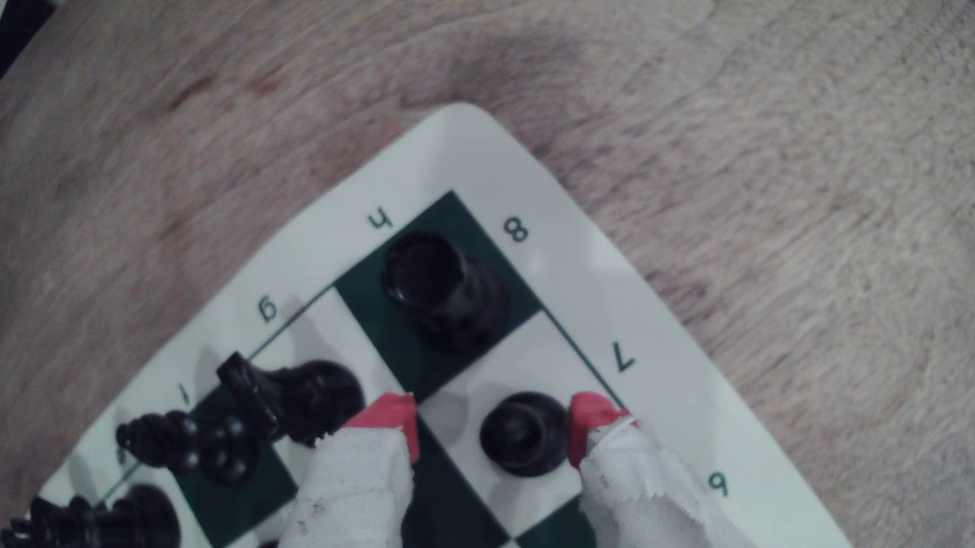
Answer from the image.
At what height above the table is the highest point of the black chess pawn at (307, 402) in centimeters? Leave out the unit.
3.8
